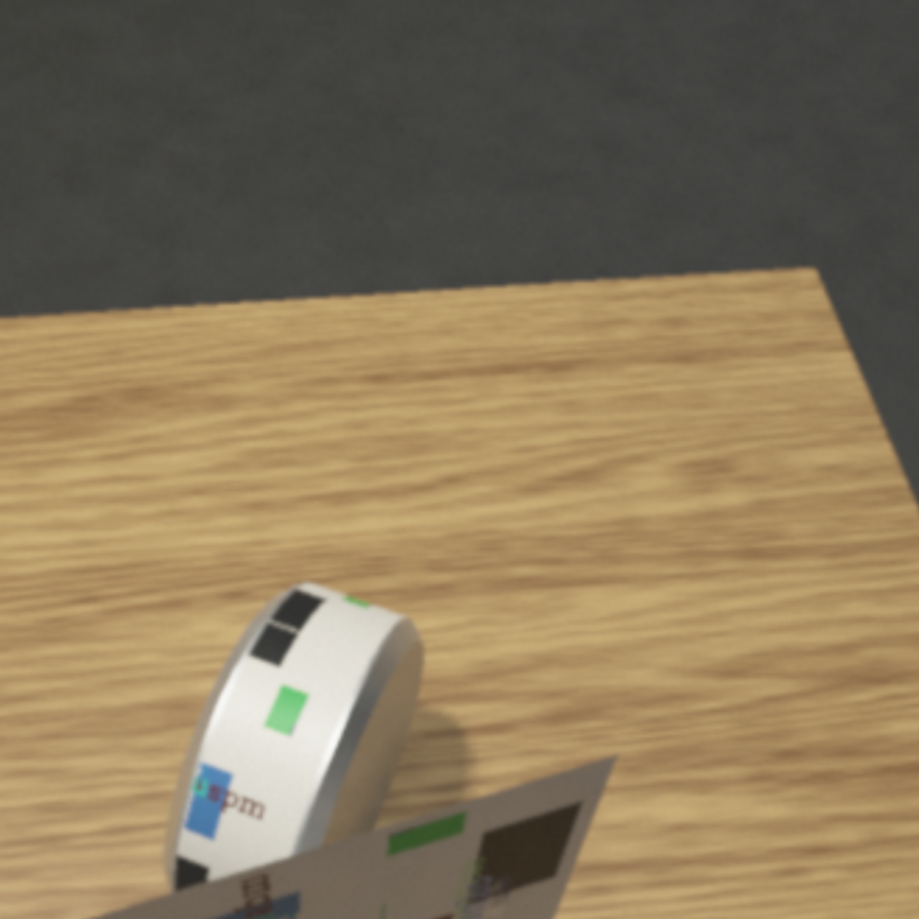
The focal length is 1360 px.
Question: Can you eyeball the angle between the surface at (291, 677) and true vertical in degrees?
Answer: 89°

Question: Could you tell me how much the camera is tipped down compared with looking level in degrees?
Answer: 50°

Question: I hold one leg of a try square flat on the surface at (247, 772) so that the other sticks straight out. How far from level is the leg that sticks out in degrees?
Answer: 59°

